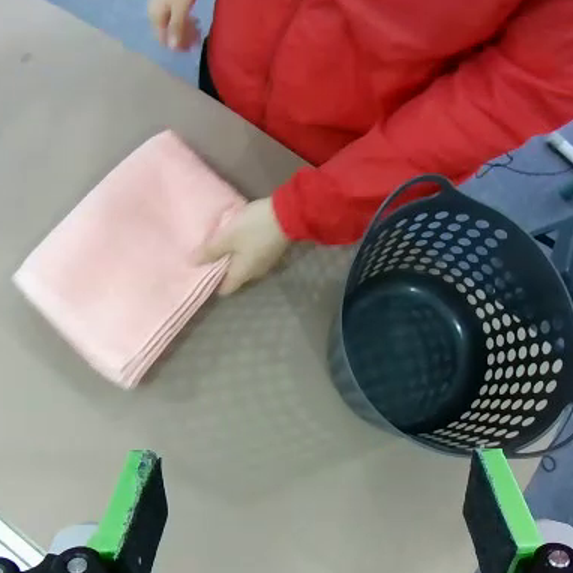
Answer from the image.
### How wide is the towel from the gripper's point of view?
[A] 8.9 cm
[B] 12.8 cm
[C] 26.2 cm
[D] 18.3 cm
C

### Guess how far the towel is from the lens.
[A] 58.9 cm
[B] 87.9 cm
A

